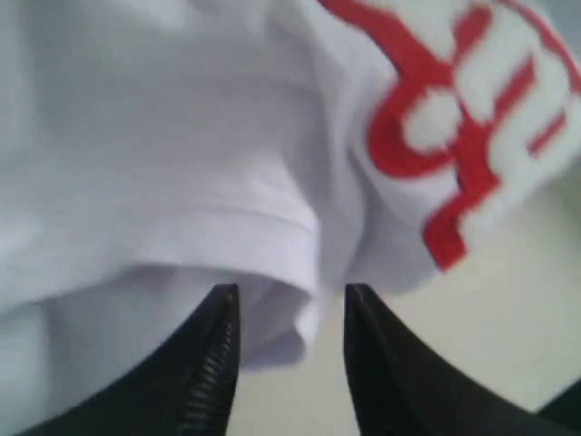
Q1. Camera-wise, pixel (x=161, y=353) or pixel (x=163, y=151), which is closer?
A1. Pixel (x=161, y=353)

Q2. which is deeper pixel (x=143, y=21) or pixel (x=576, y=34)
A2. Pixel (x=576, y=34)

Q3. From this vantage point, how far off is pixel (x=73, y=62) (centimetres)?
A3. Around 18.2cm

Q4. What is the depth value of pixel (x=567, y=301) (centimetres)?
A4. Around 24.7cm

